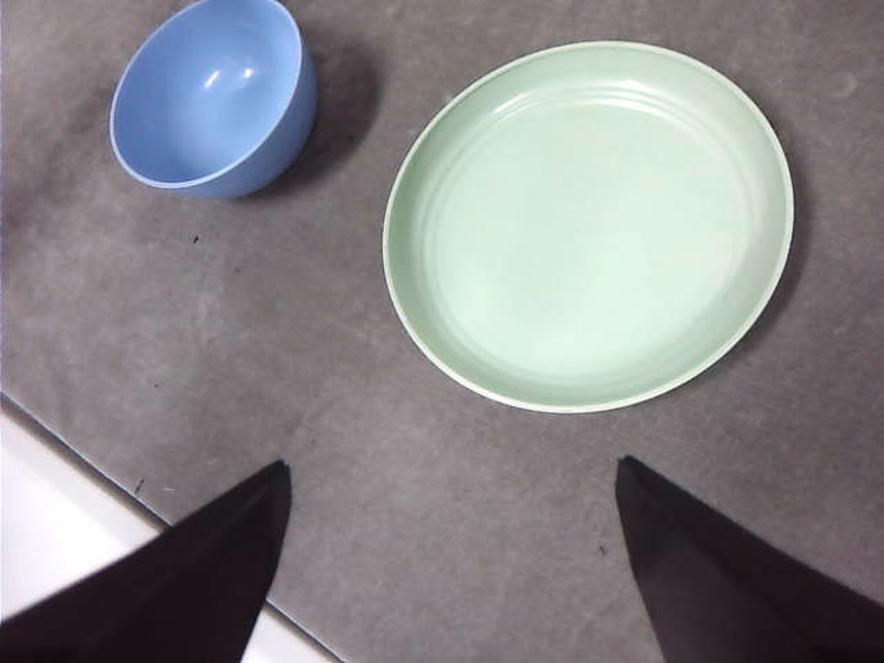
The estimated width of the green plate is 199 millimetres.
Seen from the camera, of the green plate and the blue bowl the further one is the blue bowl.
